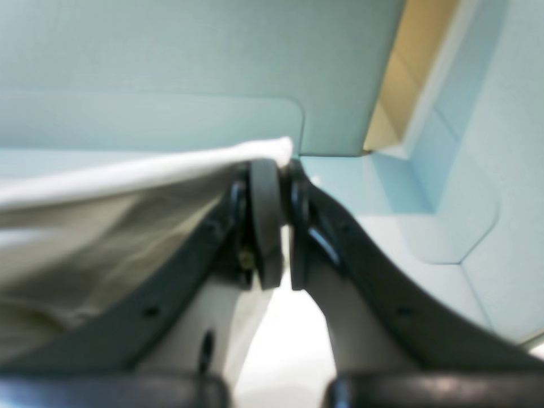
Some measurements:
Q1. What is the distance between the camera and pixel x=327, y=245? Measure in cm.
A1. 7.9 cm

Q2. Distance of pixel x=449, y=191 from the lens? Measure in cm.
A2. 37.0 cm

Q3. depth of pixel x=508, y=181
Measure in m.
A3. 0.276 m

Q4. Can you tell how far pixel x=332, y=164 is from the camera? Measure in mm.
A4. 492 mm

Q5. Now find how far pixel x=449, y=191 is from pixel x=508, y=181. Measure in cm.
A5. 9.4 cm

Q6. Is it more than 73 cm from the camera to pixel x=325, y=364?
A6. nope

